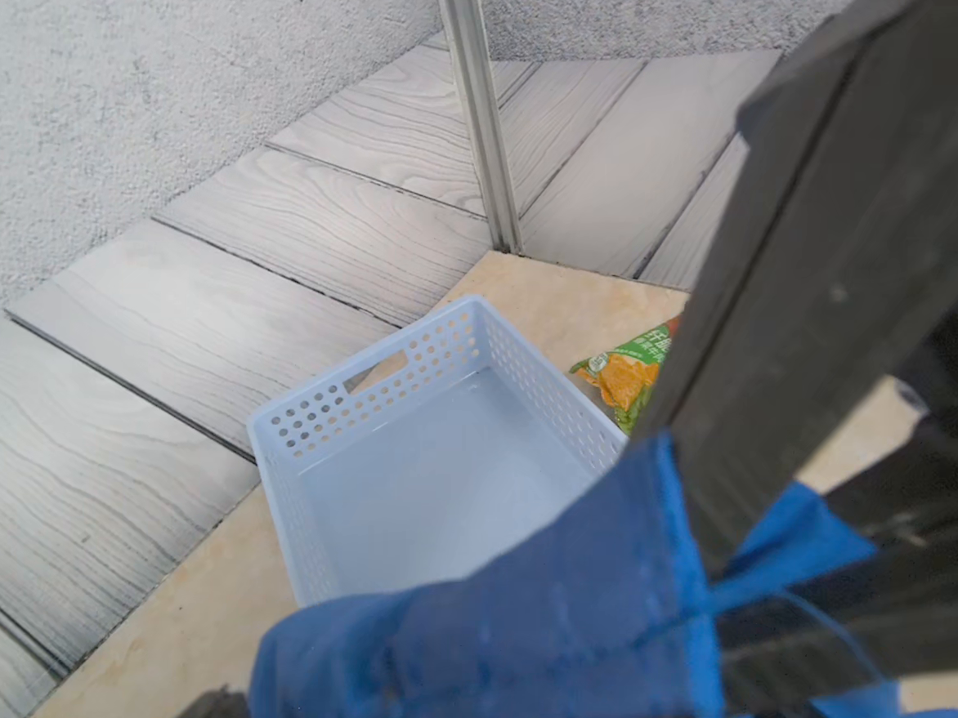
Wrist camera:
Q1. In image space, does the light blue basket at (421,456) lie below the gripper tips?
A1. no

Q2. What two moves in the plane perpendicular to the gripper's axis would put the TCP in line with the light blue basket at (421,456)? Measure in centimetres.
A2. 5.5 cm left / 19.2 cm down

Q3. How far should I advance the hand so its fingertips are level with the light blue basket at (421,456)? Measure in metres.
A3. approximately 0.372 m

